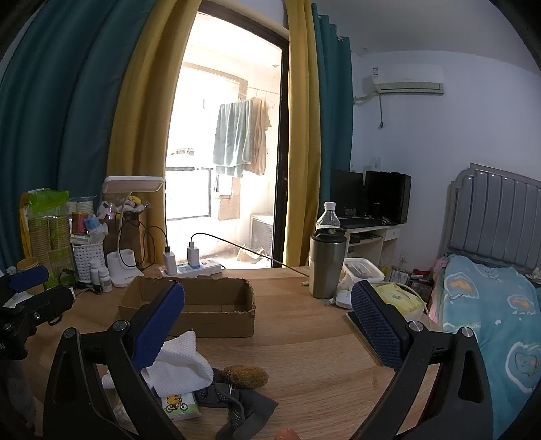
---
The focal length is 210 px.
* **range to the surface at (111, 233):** 0.50 m
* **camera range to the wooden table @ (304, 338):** 0.34 m
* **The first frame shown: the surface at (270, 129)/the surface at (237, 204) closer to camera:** the surface at (270, 129)
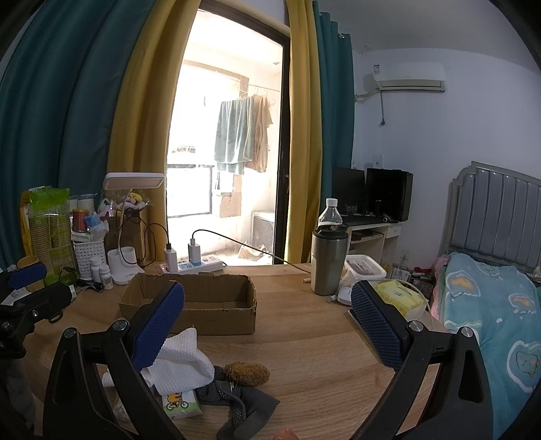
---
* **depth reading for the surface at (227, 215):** 2.08 m
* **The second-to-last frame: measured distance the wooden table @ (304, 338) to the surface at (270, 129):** 1.79 m
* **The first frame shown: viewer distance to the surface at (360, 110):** 1.95 m
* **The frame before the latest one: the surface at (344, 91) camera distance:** 1.46 m
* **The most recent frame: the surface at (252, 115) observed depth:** 1.69 m
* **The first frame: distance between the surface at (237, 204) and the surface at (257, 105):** 0.99 m
